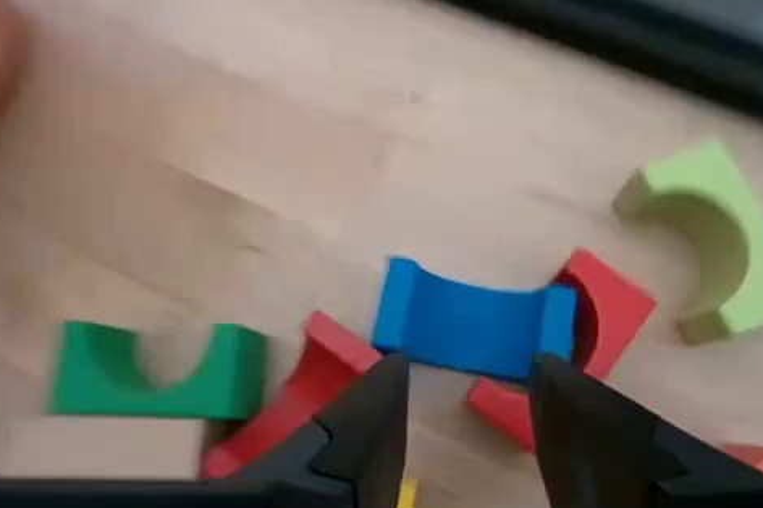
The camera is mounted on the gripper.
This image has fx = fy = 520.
Q: Is the plain tan block at pixel (65, 447) out of reach for the gripper fingertips if they can only go 300 millimeters in a straight line? Write 1 for yes and 0 for no.
A: 0
Q: Using the small red block at pixel (338, 356) as the anchor, say whether the plain tan block at pixel (65, 447) is right or left of it in the image.
A: Left
Q: If the robot picked up the plain tan block at pixel (65, 447) and carried it over to the small red block at pixel (338, 356), would it move up or down in the image?
A: Up
Q: Is 63 millimeters forward too far, in the sense that the gripper's fingertips would go past the small red block at pixel (338, 356)? Write 1 for yes and 0 for no.
A: 1
